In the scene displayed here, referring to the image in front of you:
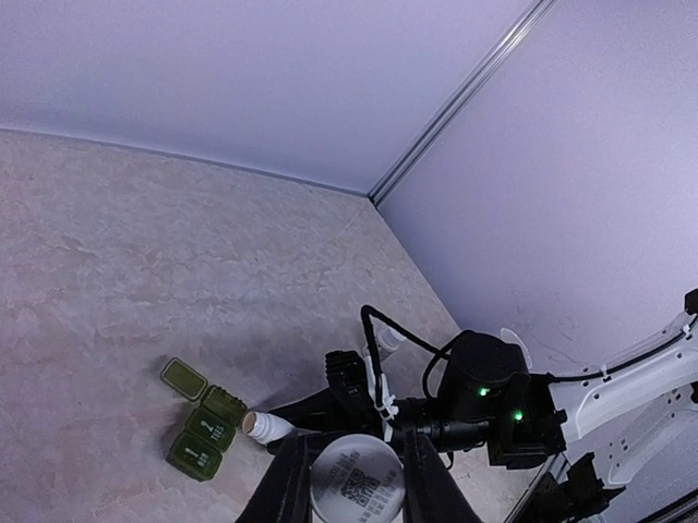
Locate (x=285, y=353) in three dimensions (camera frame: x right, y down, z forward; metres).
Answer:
(-0.076, 0.107, 0.440)

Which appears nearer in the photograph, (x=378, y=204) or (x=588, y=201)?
(x=588, y=201)

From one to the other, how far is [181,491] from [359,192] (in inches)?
31.61

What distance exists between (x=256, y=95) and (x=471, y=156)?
49.4 centimetres

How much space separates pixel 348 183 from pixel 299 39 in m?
0.403

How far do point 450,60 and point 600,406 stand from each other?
72.3 cm

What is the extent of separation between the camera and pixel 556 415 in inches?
12.03

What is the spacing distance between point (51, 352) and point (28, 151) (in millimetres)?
297

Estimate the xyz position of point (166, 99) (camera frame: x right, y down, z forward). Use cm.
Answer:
(-28.6, -25.3, 51.6)

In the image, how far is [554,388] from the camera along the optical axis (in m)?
0.324

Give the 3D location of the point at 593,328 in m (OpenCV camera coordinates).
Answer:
(0.473, 0.129, 0.639)

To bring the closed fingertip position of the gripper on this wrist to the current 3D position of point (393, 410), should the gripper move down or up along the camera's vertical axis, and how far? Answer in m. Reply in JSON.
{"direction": "down", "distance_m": 0.064}

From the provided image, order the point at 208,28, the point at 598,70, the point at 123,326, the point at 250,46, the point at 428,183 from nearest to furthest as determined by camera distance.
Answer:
the point at 123,326 < the point at 208,28 < the point at 250,46 < the point at 598,70 < the point at 428,183

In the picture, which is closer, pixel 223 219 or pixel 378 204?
pixel 223 219

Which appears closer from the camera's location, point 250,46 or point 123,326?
point 123,326

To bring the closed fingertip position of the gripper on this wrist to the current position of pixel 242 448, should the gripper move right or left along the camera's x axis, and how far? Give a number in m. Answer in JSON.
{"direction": "left", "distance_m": 0.102}

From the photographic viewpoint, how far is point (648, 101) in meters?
0.552

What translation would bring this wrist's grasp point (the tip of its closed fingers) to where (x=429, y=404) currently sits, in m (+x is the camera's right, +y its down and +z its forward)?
(0.071, 0.081, 0.239)

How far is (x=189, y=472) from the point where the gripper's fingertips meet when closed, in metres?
0.243

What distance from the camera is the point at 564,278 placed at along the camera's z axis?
2.252 ft

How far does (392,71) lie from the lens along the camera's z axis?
2.273ft

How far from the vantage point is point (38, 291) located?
0.284 metres

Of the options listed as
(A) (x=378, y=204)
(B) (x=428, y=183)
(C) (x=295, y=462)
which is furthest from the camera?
(A) (x=378, y=204)

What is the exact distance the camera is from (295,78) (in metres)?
0.609

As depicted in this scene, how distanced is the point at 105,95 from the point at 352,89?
17.47 inches

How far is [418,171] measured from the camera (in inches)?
36.50

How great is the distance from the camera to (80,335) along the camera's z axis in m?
0.290
